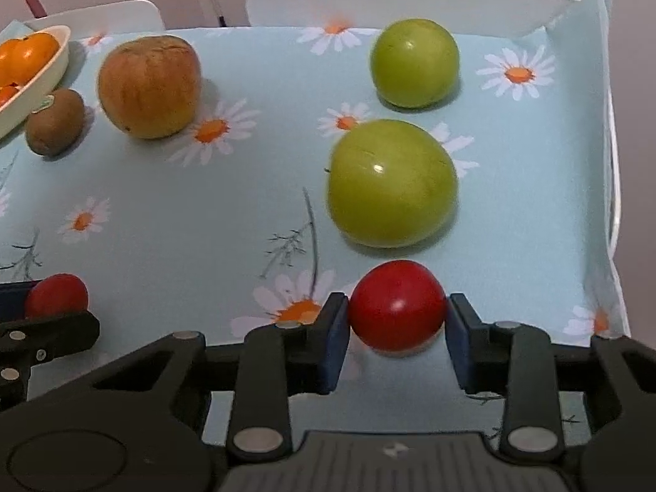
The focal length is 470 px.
would the red tomato seen at (399, 304) be more than 50 mm across
Return a boolean.
Answer: false
closest to cam between the red tomato seen at (399, 304) and the light-blue daisy-print cloth?
Answer: the red tomato
Length of the straight line joining the light-blue daisy-print cloth seen at (187, 230) and the red tomato seen at (399, 304)? A rough figure will do.
Answer: roughly 149 mm
